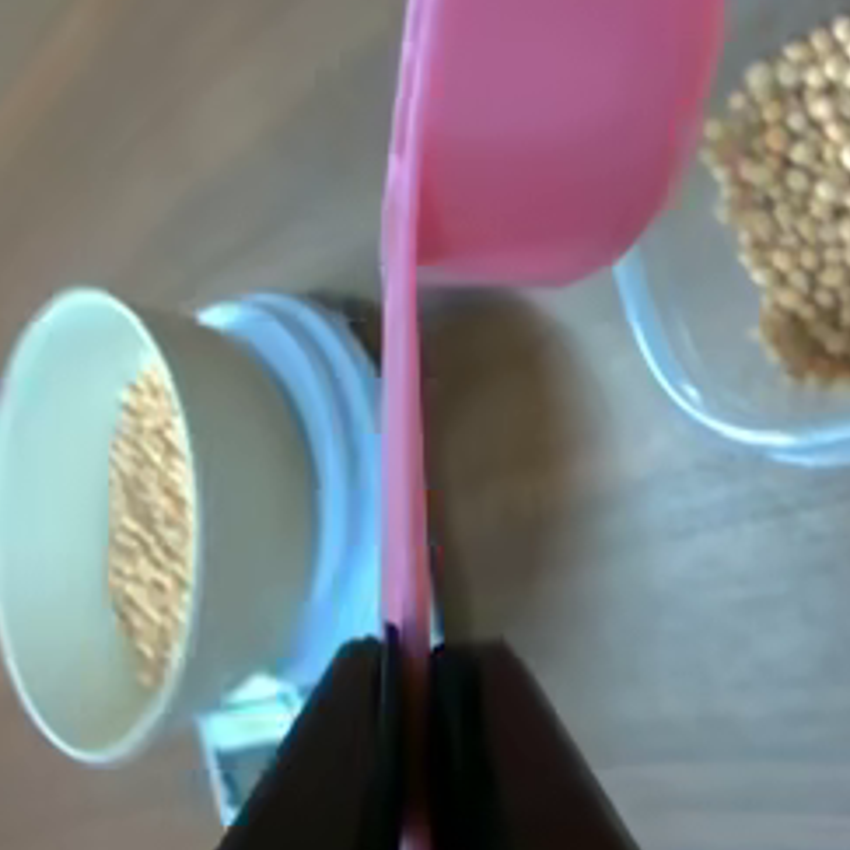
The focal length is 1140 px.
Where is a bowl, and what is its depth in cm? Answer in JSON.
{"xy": [89, 351], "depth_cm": 46.1}
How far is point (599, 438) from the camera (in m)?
0.365
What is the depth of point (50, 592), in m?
0.468
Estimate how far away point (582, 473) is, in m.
0.370
